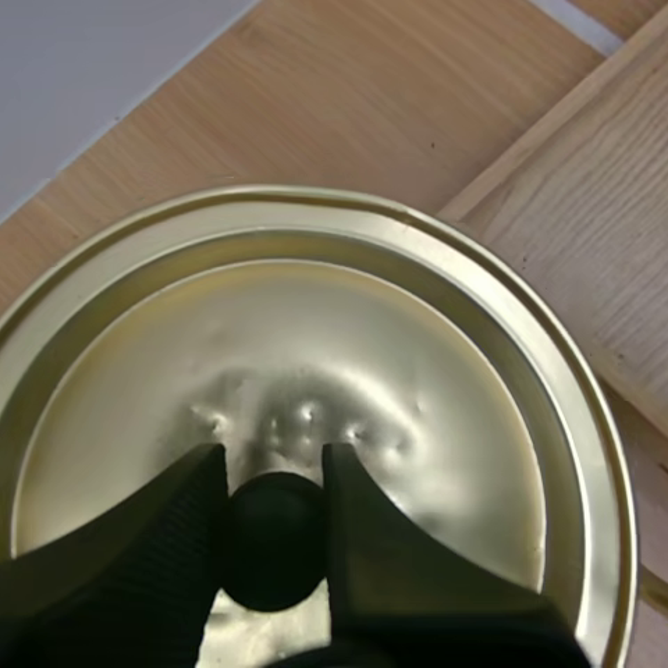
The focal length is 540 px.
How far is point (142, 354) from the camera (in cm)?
14.9
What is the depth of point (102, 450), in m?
0.146
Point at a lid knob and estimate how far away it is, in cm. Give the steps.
Pixel: (274, 546)
Endpoints: (272, 472), (272, 611)
Apparent size = 611 − 472 = 139 px
Actual size ≈ 2.9 cm
Depth = focal length × actual size / apparent size = 540 × 2.9 / 139 = 11.3 cm
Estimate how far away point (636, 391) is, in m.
0.194
